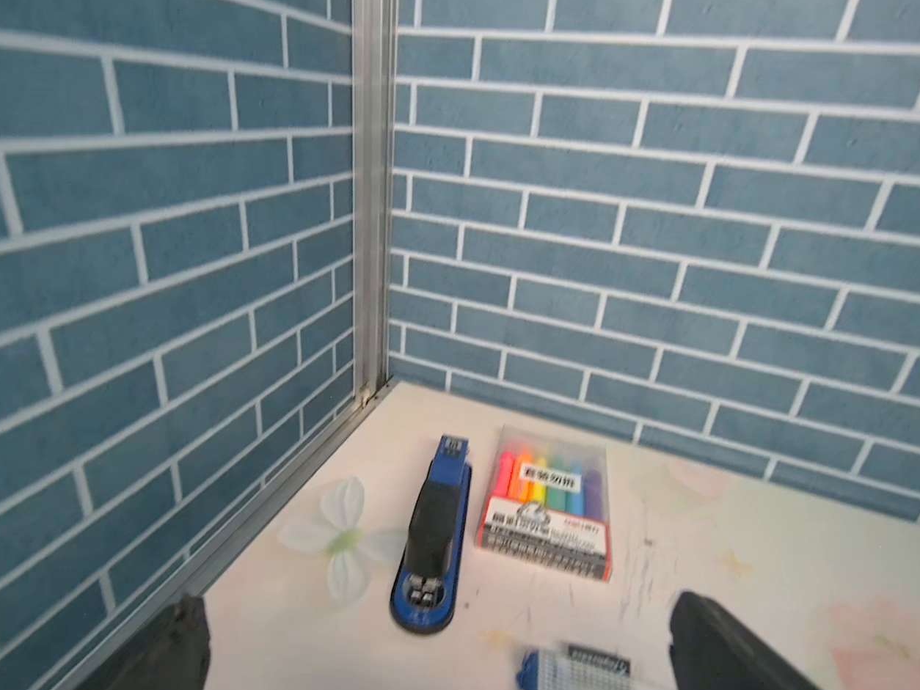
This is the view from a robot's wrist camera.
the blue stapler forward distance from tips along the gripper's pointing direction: 147 mm.
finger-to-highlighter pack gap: 309 mm.
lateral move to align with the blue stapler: 4 mm to the left.
